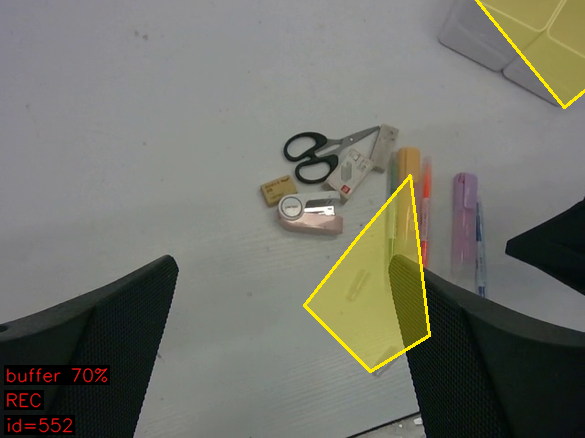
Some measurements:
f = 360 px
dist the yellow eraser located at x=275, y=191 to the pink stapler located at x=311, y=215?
Approximately 4.5 centimeters.
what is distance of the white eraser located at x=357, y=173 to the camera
The depth is 37.4 centimeters.
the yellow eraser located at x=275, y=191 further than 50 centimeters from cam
No
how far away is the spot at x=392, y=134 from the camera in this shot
It's about 39.8 centimeters away.
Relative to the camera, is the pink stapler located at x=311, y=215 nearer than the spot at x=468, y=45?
Yes
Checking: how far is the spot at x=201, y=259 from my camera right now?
About 34.5 centimeters from the camera.
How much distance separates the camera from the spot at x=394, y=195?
Somewhere near 38.4 centimeters.
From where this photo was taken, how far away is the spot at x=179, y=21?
It's 41.2 centimeters away.
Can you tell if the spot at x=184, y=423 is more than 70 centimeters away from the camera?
No
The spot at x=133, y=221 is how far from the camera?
I'd estimate 34.6 centimeters.
